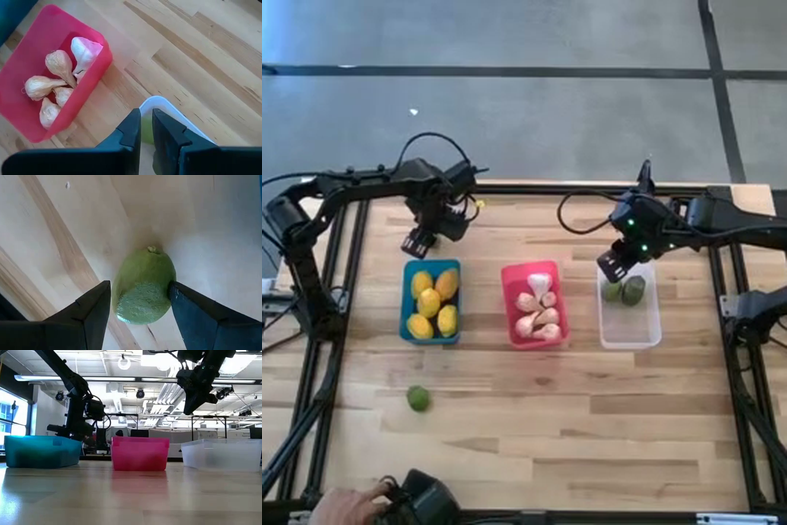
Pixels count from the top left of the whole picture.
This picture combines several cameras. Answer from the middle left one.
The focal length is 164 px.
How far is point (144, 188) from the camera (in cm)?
10.0
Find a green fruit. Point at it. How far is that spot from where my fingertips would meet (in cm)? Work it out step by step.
Where the fingertips would meet: pixel (142, 289), depth ≈ 11.0 cm
Green fruit: pixel (143, 286), depth ≈ 10.0 cm
Ahead = object depth - fingertip depth = 10.0 - 11.0 = -1.0 cm
Right of the fingertips ≈ -0.1 cm
Down from the fingertips ≈ -0.4 cm
Distance = √(ahead² + right² + down²) = √((-1.0)² + (-0.1)² + (-0.4)²) = 1.1 cm
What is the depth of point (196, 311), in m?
0.072
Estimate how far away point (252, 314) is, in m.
0.149
